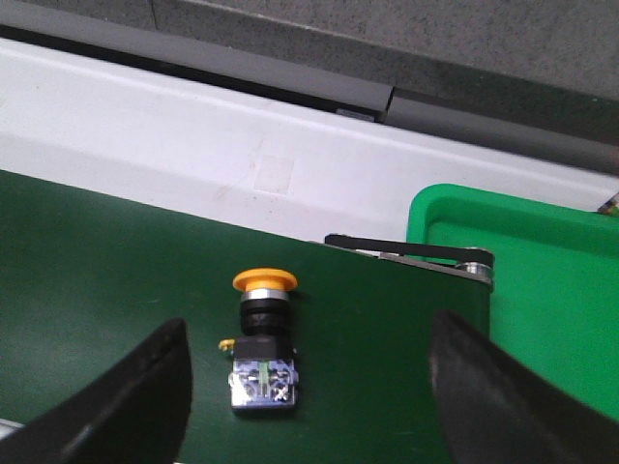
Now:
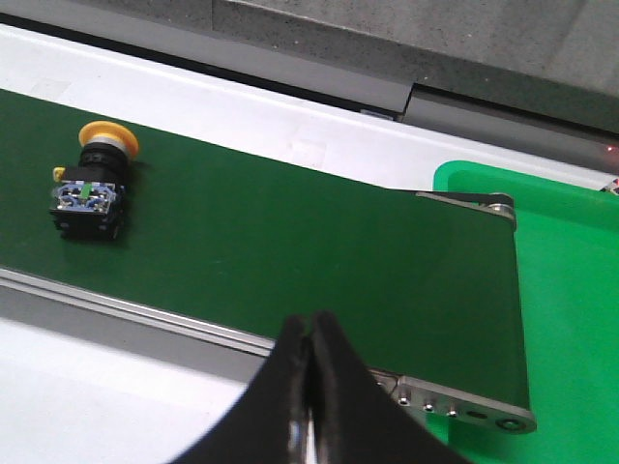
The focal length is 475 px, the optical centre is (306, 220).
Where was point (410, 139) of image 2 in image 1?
[391, 146]
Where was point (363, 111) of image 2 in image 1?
[339, 111]
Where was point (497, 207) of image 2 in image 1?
[473, 267]
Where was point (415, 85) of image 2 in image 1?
[395, 88]
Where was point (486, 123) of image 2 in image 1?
[479, 124]
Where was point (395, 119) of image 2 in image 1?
[376, 119]
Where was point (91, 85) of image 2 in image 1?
[27, 99]
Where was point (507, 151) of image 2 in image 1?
[502, 154]
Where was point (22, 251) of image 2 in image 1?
out of view
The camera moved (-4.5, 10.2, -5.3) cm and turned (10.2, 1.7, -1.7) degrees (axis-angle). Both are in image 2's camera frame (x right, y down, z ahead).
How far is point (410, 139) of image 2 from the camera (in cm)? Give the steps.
Match in image 1: (391, 146)
Lens distortion: small
Corrected for the turn = (391, 146) rotated by (-10.2, -1.7, 1.7) degrees = (377, 234)
Shift in y = 234 - 139 = 95 px
Pixels from centre = 234 - 220 = 14 px
Depth = (focal length * move down - pixels from centre * move ahead) / shift = (475 * 10.2 - 14 * (-5.3)) / 95 = (4845 - (-74.2)) / 95 = 4919.2 / 95 = 51.8 cm
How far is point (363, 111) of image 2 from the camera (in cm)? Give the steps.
Match in image 1: (339, 111)
Lens distortion: small
Corrected for the turn = (339, 111) rotated by (-10.2, -1.7, 1.7) degrees = (326, 198)
Shift in y = 198 - 111 = 87 px
Pixels from centre = 198 - 220 = -22 px
Depth = (focal length * move down - pixels from centre * move ahead) / shift = (475 * 10.2 - (-22) * (-5.3)) / 87 = (4845 - 116.6) / 87 = 4728.4 / 87 = 54.3 cm
